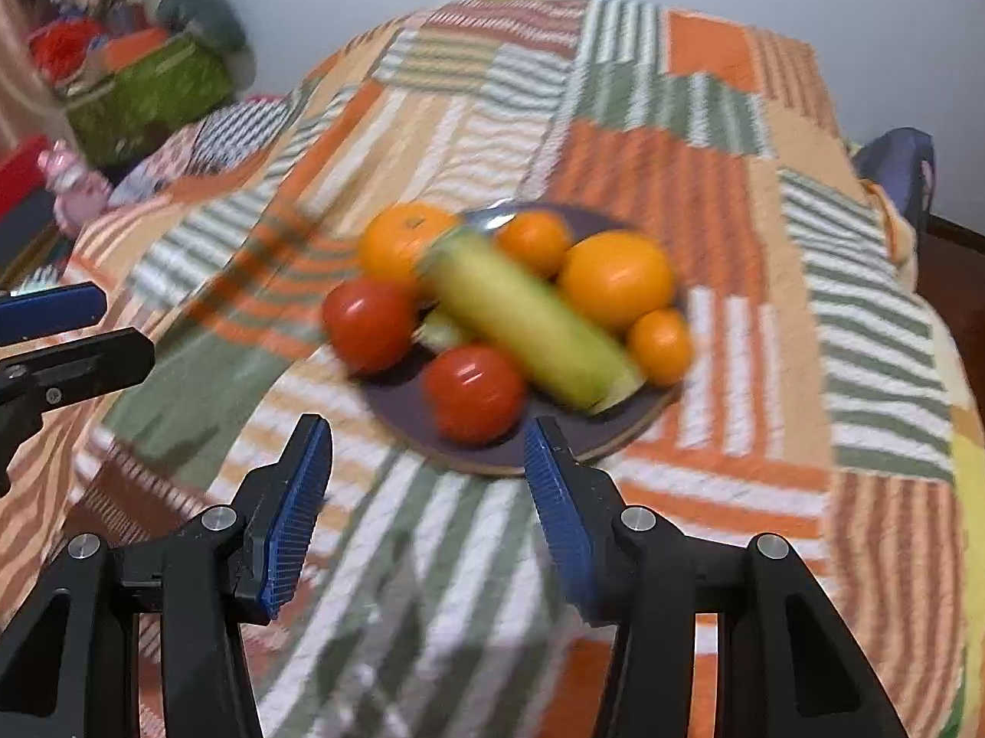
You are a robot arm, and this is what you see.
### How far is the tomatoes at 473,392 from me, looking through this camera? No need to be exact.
Around 20 cm.

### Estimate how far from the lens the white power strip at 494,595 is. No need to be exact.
This image doesn't seem to have a white power strip in it.

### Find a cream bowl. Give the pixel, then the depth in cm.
I'd need a view that shows the cream bowl, and this one doesn't.

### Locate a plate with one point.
500,460

